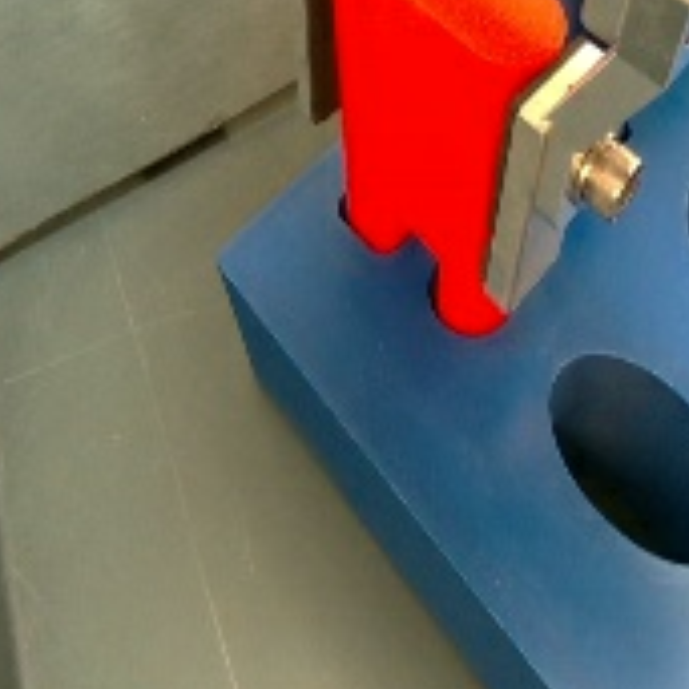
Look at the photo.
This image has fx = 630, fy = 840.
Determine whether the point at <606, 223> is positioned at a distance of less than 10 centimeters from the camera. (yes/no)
No.
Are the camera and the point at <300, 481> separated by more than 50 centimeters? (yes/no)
No.
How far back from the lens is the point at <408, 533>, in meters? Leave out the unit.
0.153
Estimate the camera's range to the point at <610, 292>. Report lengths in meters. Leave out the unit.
0.161
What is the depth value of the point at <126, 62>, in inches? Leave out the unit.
10.1
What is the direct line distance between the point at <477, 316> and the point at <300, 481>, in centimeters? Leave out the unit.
7.6
